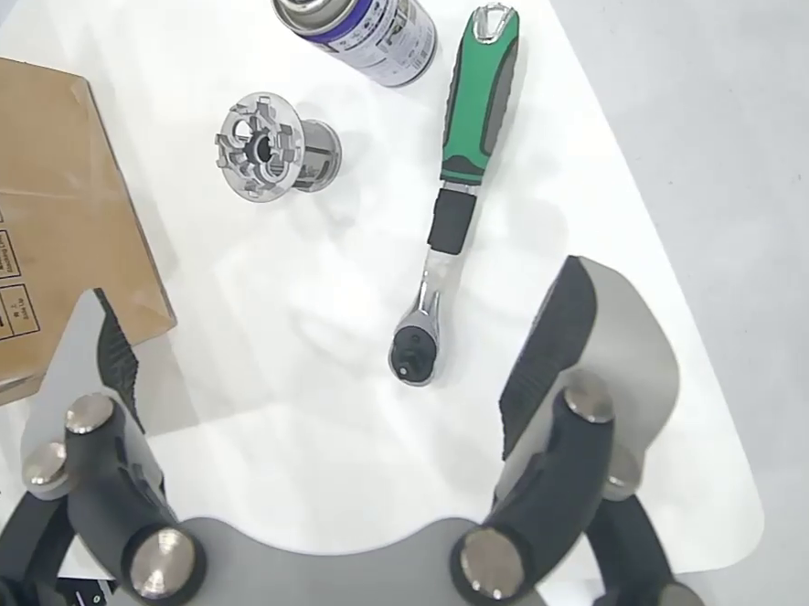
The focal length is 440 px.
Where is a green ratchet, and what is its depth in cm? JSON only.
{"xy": [483, 73], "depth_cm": 21.4}
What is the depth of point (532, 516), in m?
0.064
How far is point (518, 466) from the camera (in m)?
0.074
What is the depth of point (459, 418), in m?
0.268
